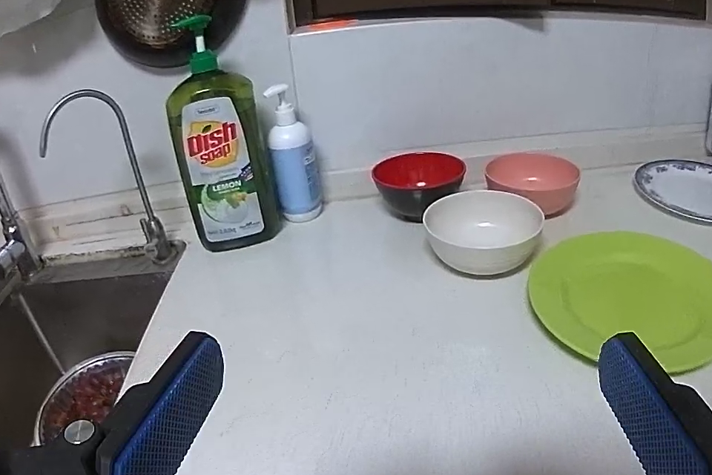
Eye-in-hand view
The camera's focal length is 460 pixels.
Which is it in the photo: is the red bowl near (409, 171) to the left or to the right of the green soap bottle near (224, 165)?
right
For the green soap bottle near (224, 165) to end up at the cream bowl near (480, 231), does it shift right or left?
right
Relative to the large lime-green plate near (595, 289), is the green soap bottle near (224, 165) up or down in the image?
up
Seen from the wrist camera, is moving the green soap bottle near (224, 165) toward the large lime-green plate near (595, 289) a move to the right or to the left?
right
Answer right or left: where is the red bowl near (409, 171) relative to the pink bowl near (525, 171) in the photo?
left
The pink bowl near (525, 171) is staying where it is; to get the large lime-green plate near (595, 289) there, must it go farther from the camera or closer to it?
farther
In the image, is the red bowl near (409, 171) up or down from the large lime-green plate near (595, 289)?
up
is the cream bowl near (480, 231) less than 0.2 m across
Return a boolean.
true
